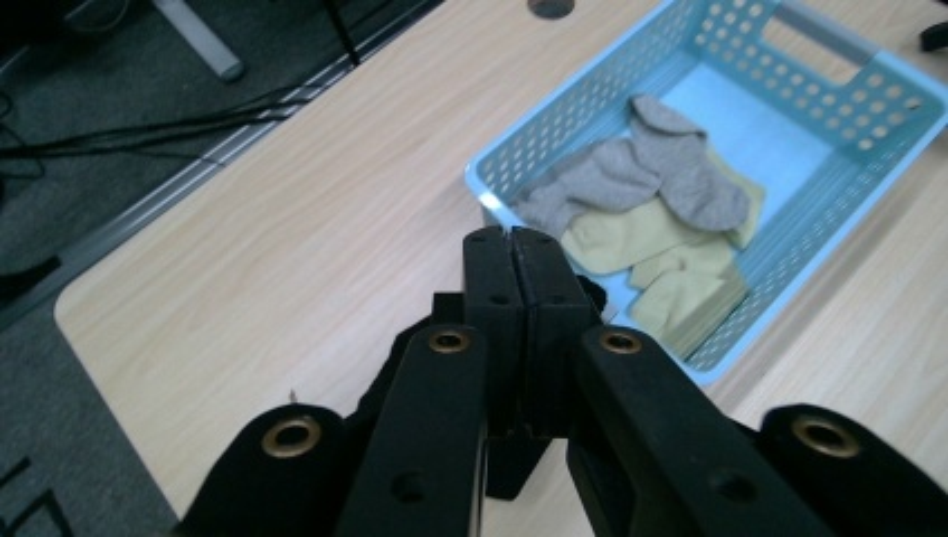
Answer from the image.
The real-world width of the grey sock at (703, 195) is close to 4.7 cm.
